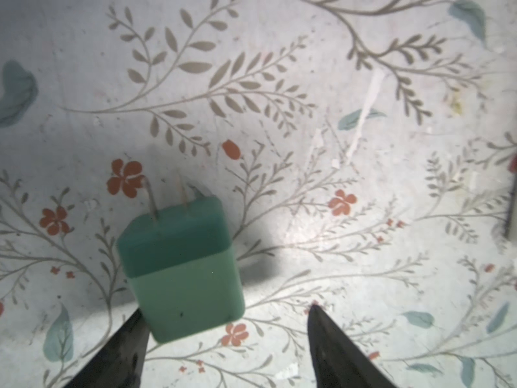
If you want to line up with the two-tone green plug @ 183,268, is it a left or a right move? left
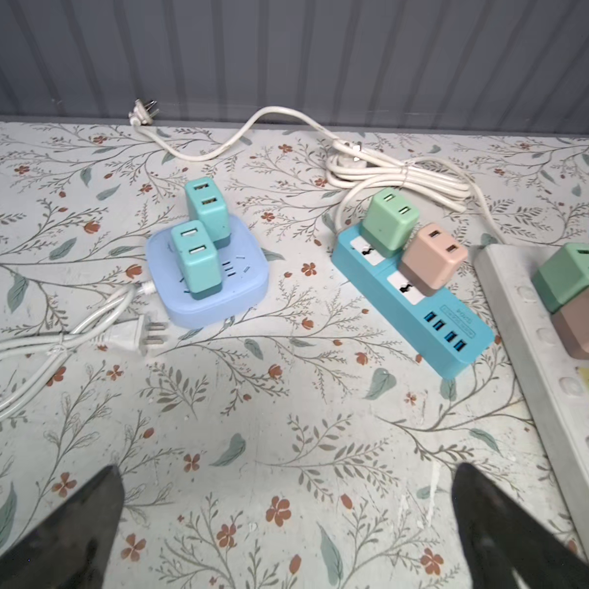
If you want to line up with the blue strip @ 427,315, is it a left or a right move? right
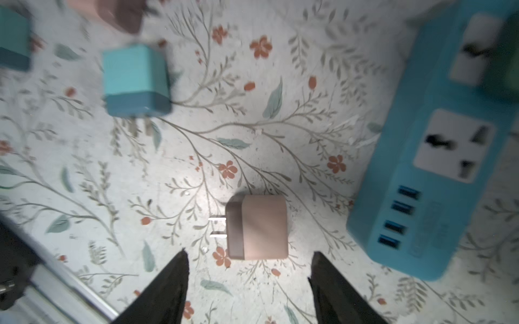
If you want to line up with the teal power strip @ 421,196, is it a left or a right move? right
